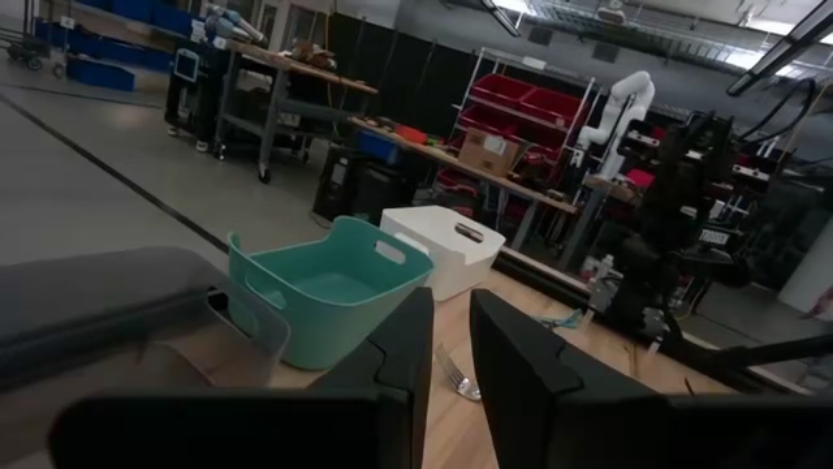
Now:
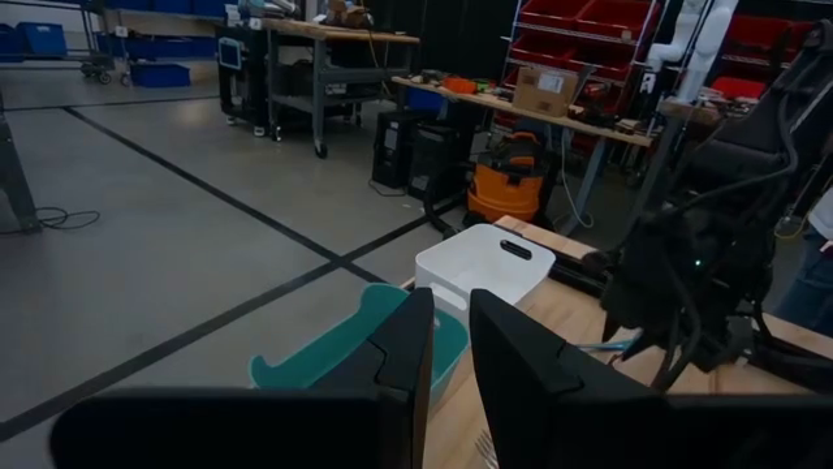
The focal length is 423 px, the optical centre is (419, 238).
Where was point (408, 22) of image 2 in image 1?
[368, 75]
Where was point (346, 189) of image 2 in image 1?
[286, 215]
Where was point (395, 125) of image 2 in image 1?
[344, 161]
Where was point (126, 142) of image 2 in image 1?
[48, 129]
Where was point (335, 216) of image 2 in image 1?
[270, 238]
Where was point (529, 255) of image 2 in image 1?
[480, 239]
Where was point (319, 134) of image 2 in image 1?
[265, 159]
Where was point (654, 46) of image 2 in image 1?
[583, 131]
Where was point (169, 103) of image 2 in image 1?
[106, 103]
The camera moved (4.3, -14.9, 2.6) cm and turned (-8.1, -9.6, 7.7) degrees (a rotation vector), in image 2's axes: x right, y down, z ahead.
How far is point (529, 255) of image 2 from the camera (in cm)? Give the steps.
Same point in image 1: (480, 239)
Lens distortion: small
Corrected for the turn = (480, 239) rotated by (8.1, 9.6, -7.7) degrees = (551, 164)
Shift in y = 164 - 255 = -91 px
Pixels from centre = 164 - 238 = -74 px
Depth = (focal length * move down - pixels from centre * move ahead) / shift = (423 * (-14.9) - (-74) * 2.6) / (-91) = (-6302.7 - (-192.4)) / (-91) = -6110.3 / (-91) = 67.1 cm
